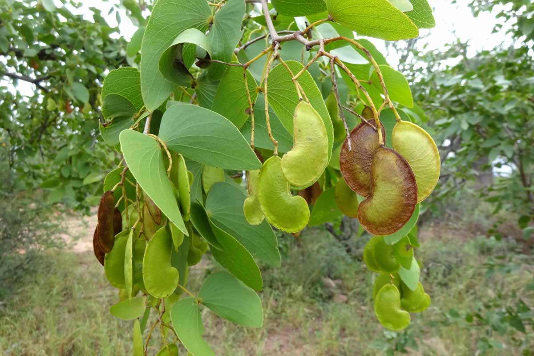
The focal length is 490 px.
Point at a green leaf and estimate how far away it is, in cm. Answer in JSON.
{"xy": [206, 138], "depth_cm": 30.5}
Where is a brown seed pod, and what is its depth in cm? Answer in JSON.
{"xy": [389, 194], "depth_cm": 24.7}
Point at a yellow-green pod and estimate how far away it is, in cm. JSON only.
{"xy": [306, 148], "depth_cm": 26.0}
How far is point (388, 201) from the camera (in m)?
0.248
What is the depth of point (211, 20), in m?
0.351
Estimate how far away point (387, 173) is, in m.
0.247
